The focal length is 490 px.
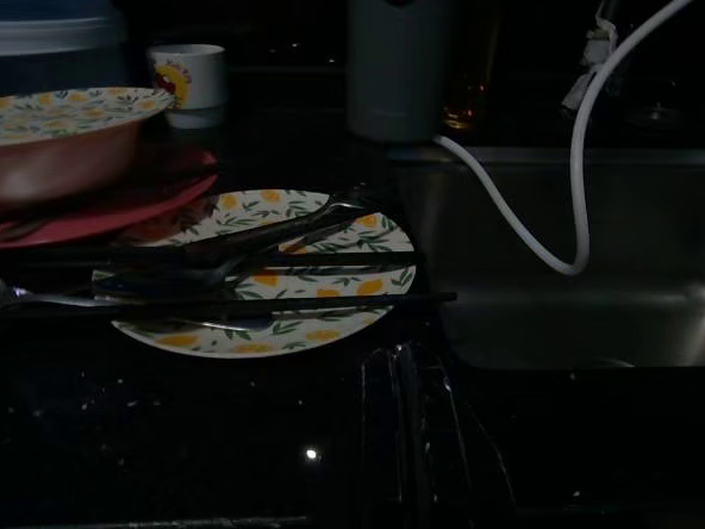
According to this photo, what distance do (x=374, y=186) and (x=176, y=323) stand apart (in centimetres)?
23.0

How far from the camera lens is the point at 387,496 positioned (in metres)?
0.066

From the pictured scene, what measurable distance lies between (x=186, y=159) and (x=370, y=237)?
0.652 feet

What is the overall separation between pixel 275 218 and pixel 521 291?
393 mm

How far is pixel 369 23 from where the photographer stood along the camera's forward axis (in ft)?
1.577

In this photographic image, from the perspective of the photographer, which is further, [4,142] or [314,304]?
[4,142]

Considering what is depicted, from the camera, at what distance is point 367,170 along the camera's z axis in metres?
0.463

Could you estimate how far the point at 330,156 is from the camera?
0.494 meters

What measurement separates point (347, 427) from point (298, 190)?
0.327m

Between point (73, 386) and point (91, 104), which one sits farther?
point (91, 104)

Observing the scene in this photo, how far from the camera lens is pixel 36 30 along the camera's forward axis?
42.3 centimetres

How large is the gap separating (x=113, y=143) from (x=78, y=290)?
129 millimetres

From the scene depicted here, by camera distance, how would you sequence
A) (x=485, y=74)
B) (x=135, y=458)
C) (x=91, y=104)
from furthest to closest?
1. (x=485, y=74)
2. (x=91, y=104)
3. (x=135, y=458)

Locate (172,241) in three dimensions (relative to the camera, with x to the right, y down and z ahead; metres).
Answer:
(-0.123, -0.016, 0.334)

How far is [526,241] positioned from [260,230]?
13.33 inches

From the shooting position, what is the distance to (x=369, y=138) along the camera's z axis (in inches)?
21.29

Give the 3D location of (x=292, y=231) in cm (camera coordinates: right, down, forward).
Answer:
(-4.1, -2.2, 33.3)

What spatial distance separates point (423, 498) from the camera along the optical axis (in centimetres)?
6.5

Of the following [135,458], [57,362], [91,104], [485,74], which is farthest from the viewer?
[485,74]

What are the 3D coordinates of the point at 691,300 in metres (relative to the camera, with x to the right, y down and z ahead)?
(0.455, 0.049, 0.633)

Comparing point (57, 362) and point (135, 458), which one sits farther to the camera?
point (57, 362)

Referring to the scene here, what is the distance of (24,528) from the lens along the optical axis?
0.162 meters

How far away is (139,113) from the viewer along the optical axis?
0.376 m
